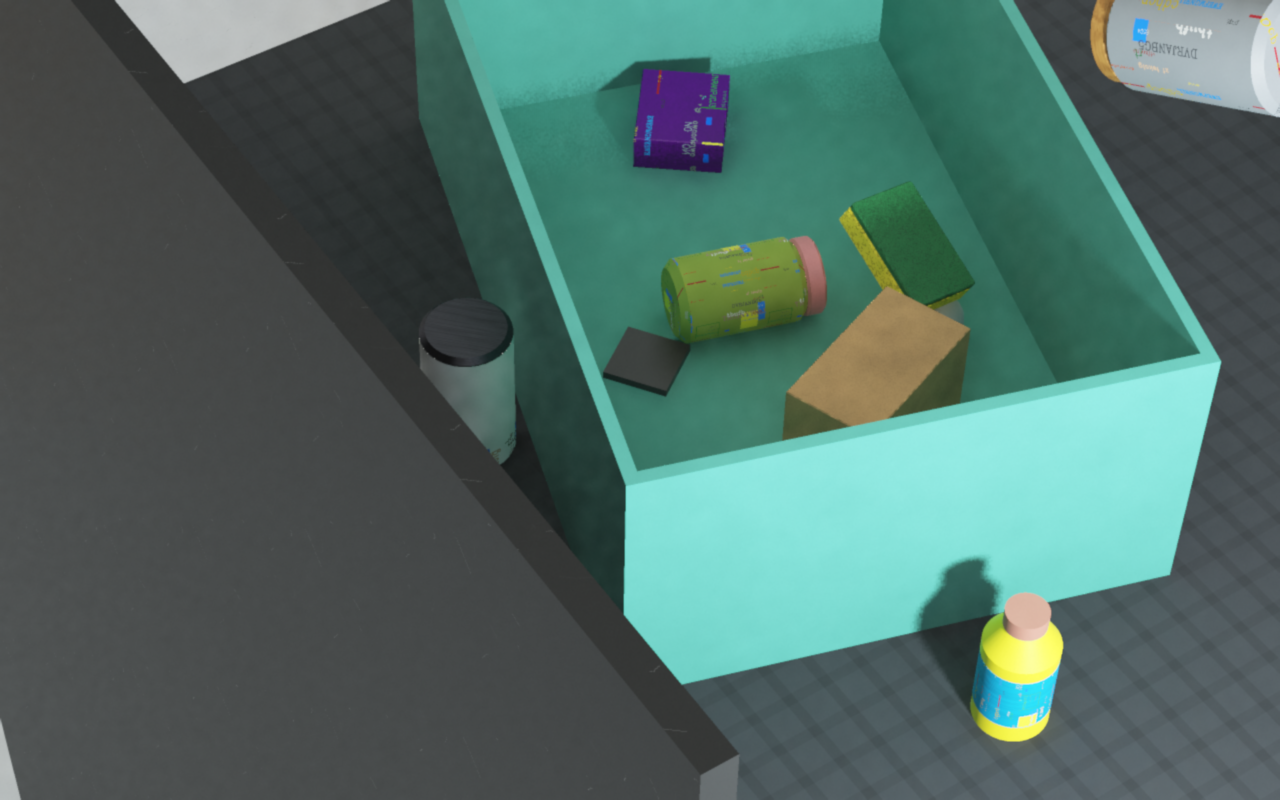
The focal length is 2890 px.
Q: If I'm looking through this camera, how far away is the can near 473,367? Roughly is fine. Don't use digits.
A: two hundred centimetres
Q: The tile near 646,361 is how far from the camera? Roughly is fine. Don't use digits.
A: two hundred fifteen centimetres
Q: depth from camera for the jar near 743,288
Roughly is fine. Don't use digits.
A: two hundred thirteen centimetres
Q: Is the spot at pixel 714,386 less than 300 centimetres out from the lens? (yes/no)
A: yes
Q: Are the camera and the box near 681,121 separated by more than 350 centimetres? (yes/no)
A: no
Q: Depth reading at the spot at pixel 463,106? Roughly is fine. Don't use digits.
A: two hundred eleven centimetres
Q: Order the spot at pixel 994,164 and the spot at pixel 805,450 by distance to the camera: which is closest?
A: the spot at pixel 805,450
